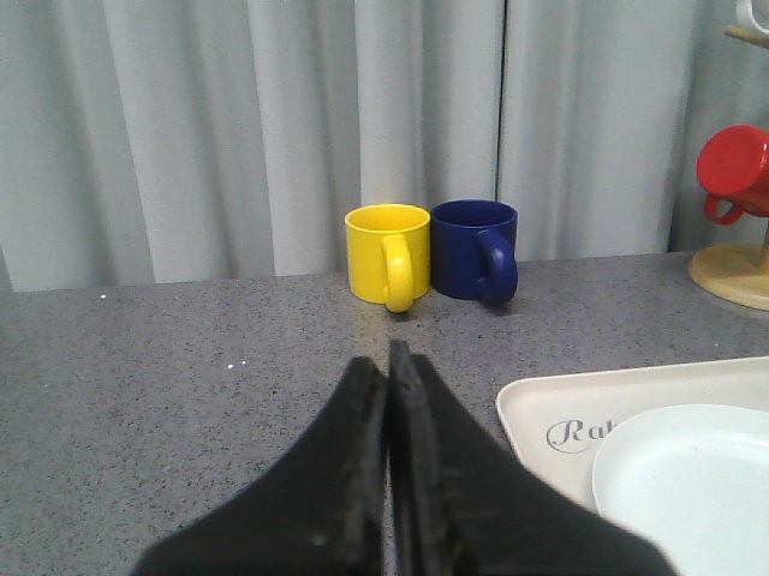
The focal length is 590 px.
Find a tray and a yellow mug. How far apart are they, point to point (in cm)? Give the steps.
Tray: pixel (556, 419), depth: about 42.4 cm
Yellow mug: pixel (388, 234), depth: about 56.9 cm
Difference across the image: about 18.4 cm
Depth difference = 56.9 - 42.4 = 14.5 cm
Distance = sqrt(difference across the image^2 + depth difference^2) = sqrt(18.4^2 + 14.5^2) = 23.4 cm
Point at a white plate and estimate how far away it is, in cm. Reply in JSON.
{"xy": [681, 471], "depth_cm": 37.4}
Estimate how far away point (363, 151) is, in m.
0.633
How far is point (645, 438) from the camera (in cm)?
38.6
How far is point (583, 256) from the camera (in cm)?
69.9
